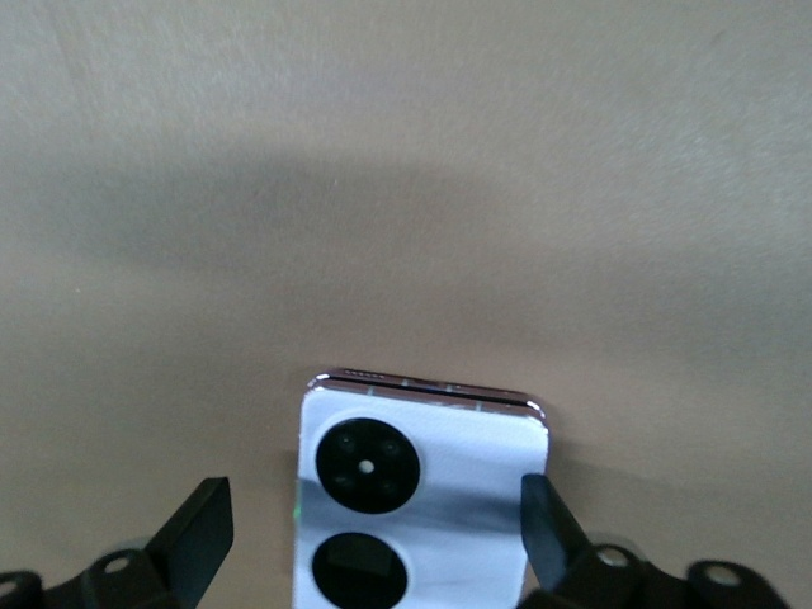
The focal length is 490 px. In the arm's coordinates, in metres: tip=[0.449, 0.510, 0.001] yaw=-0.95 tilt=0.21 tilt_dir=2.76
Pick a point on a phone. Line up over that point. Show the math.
Phone: at (419, 501)
Spot straight below the gripper: (376, 485)
Gap right in the image ≈ 0.016 m
Gap up in the image ≈ 0.006 m (measured parallel to the ground, though from here the point appears below the landing spot)
Image right, in the arm's axes = (cos(yaw), sin(yaw)) = (cos(-0.95), sin(-0.95)) = (0.582, -0.813)
Image up, in the arm's axes = (-sin(yaw), cos(yaw)) = (0.813, 0.582)
Move = gap right × image right + gap up × image up = 0.016 × (0.582, -0.813) + 0.006 × (0.813, 0.582) = (0.014, -0.010) m
New position = tip + move = (0.449, 0.510) + (0.014, -0.010) = (0.463, 0.500) m
Length of the move = √(0.014² + (-0.010)²) = 0.017 m
Lined up already (within 0.02 m)? 0.017 < 0.02, so yes
